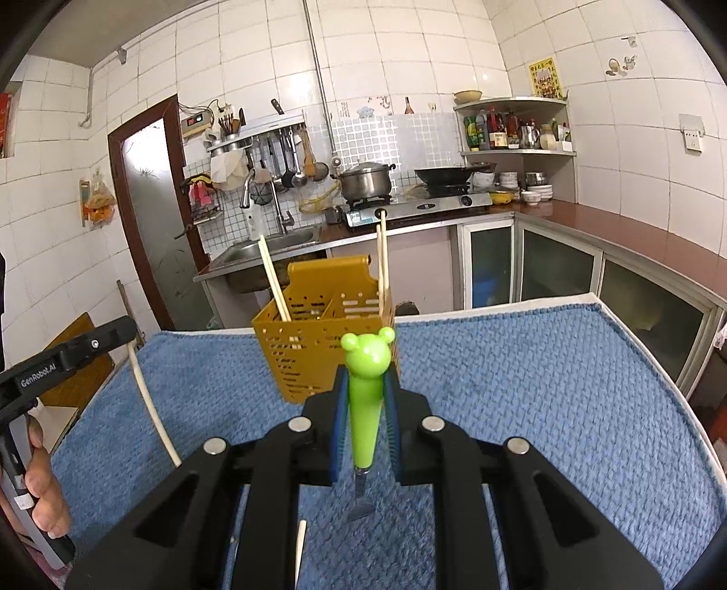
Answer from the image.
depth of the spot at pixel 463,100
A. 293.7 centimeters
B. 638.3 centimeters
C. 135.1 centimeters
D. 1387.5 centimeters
C

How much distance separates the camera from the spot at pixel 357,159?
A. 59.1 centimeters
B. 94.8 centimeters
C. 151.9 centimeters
C

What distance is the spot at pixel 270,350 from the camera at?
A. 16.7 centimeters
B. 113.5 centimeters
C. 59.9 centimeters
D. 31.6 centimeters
D

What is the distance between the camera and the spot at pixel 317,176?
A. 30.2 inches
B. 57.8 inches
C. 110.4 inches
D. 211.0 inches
B

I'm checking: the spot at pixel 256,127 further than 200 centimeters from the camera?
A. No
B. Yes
A

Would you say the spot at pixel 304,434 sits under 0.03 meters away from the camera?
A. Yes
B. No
B

